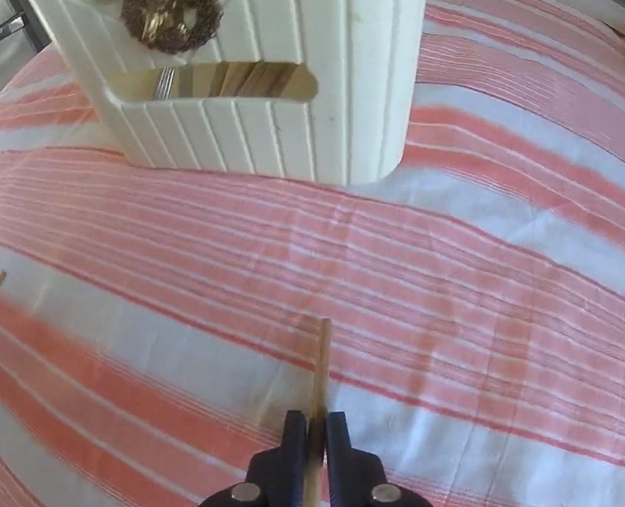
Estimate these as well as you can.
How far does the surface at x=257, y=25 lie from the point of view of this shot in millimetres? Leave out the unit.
101

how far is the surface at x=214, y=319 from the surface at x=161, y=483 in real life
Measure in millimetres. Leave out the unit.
70

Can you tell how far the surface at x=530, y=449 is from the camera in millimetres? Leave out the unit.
105

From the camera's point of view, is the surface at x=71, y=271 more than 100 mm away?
Yes.

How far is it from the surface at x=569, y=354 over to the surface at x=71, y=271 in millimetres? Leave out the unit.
241

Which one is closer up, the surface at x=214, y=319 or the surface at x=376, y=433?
surface at x=376, y=433

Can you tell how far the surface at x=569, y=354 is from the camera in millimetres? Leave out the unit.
121

